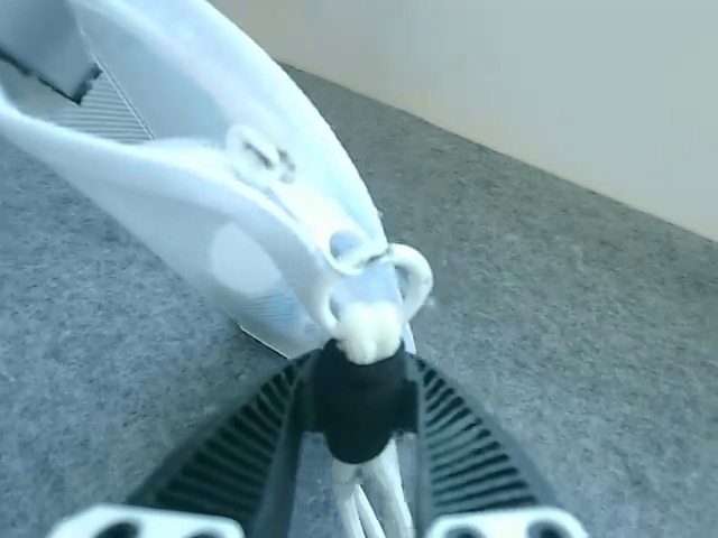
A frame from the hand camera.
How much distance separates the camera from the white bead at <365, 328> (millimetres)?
111

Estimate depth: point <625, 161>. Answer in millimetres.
437

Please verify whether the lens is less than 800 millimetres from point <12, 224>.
yes

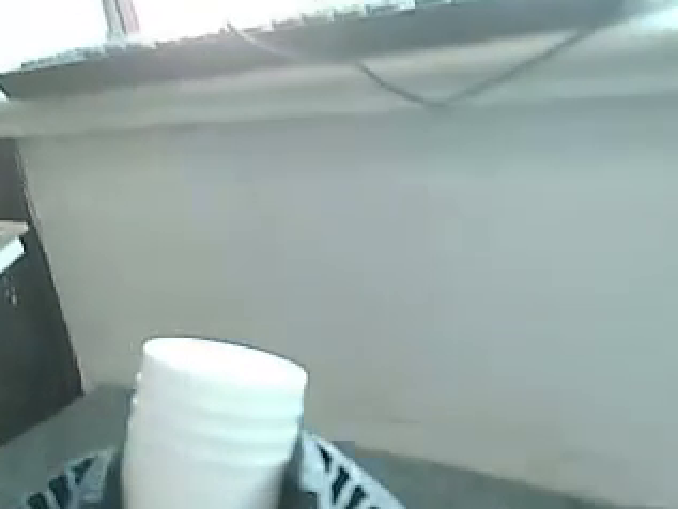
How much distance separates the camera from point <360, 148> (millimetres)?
599

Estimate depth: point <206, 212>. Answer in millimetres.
702

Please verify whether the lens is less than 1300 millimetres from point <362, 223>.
yes

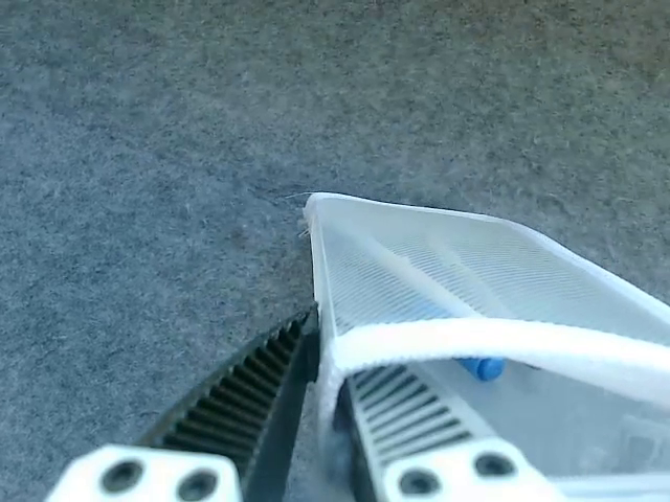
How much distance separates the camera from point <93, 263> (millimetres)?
300

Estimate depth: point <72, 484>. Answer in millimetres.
71

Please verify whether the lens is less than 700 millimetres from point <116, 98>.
yes

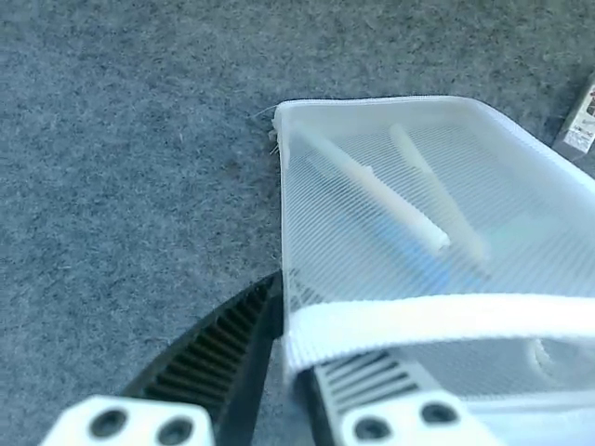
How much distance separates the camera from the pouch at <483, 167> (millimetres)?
232

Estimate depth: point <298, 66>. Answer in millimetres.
285

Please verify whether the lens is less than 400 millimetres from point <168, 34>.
yes

